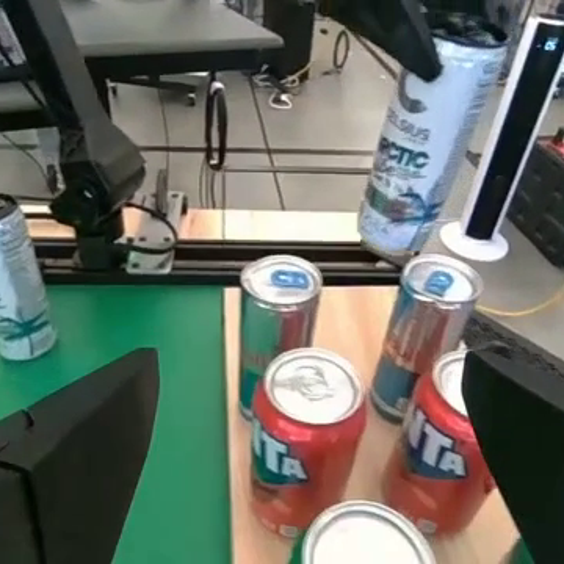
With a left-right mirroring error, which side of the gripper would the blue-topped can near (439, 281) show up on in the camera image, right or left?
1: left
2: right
1
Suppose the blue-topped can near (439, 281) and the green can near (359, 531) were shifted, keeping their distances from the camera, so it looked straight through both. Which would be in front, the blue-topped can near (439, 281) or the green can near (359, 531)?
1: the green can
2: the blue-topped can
1
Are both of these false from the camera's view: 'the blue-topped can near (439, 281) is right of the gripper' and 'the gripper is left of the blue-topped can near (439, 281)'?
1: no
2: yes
1
